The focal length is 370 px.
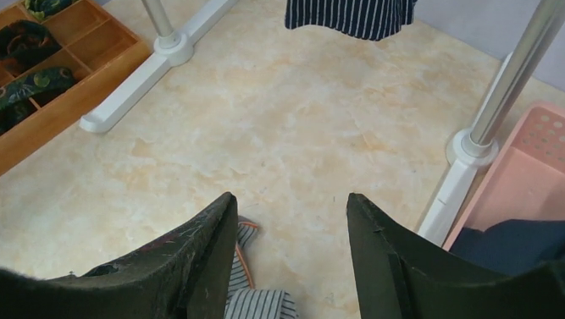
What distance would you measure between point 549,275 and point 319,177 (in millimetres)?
440

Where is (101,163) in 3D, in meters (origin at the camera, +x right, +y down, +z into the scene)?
(-0.251, 0.005, 0.523)

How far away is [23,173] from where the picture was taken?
0.531 m

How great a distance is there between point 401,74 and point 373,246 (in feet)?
1.613

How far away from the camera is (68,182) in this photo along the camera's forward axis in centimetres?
51.4

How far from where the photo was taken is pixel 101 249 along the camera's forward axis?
0.463 metres

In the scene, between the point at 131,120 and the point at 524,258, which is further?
the point at 131,120

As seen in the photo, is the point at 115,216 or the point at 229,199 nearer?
the point at 229,199

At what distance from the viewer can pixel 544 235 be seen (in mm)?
334

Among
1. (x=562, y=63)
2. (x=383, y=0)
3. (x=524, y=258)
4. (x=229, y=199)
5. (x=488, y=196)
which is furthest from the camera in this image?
(x=562, y=63)

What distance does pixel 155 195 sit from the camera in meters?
0.490

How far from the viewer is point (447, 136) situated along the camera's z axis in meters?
0.481

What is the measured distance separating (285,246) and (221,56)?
0.333 meters

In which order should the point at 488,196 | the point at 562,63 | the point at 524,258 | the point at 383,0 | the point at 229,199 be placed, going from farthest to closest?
the point at 562,63 → the point at 488,196 → the point at 524,258 → the point at 383,0 → the point at 229,199

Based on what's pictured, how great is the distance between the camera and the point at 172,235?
99 mm

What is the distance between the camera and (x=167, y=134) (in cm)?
53.4

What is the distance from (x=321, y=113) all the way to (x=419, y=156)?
0.147m

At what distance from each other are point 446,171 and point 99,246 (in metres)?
0.444

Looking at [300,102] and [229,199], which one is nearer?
[229,199]

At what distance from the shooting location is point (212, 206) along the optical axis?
125 mm

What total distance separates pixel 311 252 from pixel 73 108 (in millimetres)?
403

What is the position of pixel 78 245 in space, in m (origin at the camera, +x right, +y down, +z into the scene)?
(-0.251, 0.106, 0.468)

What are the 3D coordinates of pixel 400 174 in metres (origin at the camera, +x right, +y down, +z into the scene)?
(0.152, 0.019, 0.464)
